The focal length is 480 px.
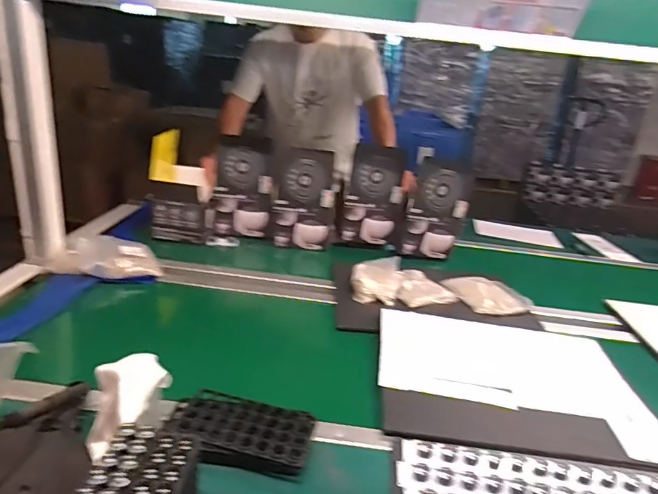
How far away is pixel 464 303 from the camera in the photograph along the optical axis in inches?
45.17

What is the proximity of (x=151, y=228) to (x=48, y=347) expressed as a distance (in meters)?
0.400

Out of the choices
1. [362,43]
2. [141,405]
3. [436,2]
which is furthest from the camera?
[362,43]

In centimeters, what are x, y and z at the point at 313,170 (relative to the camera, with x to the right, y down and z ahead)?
(-4.5, -21.4, 134.1)

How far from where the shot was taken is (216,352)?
140.8 cm

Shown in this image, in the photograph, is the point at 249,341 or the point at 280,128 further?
the point at 280,128

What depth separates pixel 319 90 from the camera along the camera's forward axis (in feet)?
5.467

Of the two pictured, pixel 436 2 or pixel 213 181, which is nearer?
pixel 436 2

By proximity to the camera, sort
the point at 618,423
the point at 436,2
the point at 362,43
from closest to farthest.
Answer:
the point at 618,423
the point at 436,2
the point at 362,43

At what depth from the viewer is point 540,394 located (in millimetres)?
853

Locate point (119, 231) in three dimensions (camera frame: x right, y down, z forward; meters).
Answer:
(-0.632, -0.046, 1.440)

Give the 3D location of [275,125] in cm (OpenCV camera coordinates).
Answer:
(-19.4, -43.8, 172.0)

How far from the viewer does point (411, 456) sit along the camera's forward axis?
2.296 ft

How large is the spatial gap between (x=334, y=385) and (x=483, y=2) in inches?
39.81

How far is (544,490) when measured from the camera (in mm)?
659

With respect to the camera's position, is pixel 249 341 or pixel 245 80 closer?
pixel 249 341

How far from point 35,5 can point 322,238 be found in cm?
86.7

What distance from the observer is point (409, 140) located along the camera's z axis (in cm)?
288.3

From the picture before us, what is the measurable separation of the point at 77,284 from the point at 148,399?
53.8 cm

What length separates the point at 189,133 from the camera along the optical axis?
271.0cm

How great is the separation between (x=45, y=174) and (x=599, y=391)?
1.271 m

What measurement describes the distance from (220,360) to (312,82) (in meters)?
0.976

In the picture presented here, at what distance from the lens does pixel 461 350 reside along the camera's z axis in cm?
95.6
